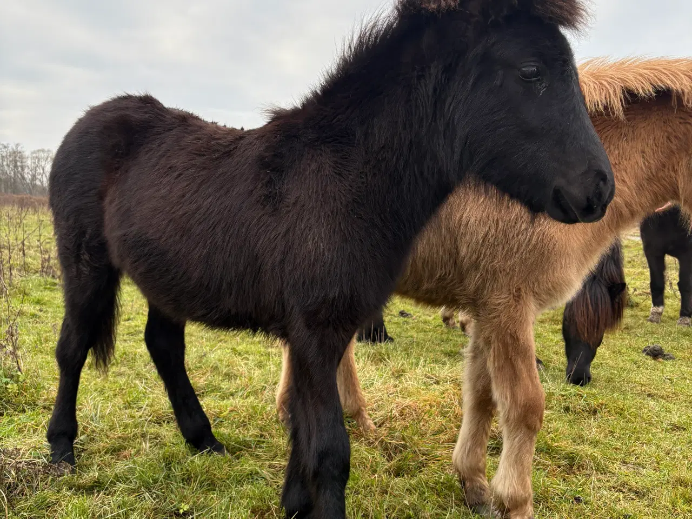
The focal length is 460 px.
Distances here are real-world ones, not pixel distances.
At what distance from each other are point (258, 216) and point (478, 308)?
4.86ft

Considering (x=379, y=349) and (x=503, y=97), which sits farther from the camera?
(x=379, y=349)

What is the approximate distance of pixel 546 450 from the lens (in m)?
3.21

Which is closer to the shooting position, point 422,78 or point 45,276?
point 422,78

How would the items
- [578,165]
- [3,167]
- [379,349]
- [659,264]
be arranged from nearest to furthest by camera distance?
[578,165], [379,349], [659,264], [3,167]

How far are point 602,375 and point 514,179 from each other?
3.95 m

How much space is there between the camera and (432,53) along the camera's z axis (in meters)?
1.96

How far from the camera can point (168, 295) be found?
2350 mm

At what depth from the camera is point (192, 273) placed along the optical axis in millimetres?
2211

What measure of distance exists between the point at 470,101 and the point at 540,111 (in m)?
0.27

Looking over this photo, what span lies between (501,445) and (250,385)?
2.12m

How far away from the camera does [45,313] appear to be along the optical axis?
21.2 ft

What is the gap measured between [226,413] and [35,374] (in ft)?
5.55

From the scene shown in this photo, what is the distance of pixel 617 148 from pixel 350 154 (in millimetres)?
1757

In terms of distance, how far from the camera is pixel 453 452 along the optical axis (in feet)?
9.45

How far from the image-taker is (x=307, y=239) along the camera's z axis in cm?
190

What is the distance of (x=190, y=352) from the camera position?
5012 millimetres

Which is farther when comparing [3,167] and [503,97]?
[3,167]

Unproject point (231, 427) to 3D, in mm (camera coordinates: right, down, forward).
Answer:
(-843, 1241, 3422)

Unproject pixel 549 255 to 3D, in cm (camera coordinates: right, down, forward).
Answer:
(115, -2, 263)

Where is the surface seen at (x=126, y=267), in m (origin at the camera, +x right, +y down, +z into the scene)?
(-1.21, 0.05, 2.55)

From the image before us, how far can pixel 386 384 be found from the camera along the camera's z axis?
13.6 ft

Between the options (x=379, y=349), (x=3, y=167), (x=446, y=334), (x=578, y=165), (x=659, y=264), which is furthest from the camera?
(x=3, y=167)
